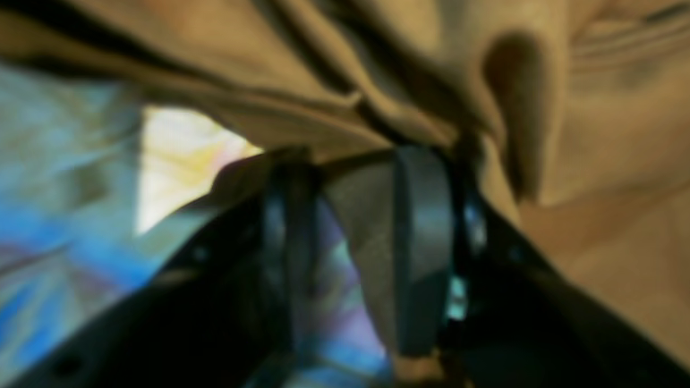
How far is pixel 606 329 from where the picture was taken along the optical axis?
65mm

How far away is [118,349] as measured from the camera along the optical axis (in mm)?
62

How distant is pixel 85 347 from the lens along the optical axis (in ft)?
0.207

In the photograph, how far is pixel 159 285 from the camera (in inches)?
2.96
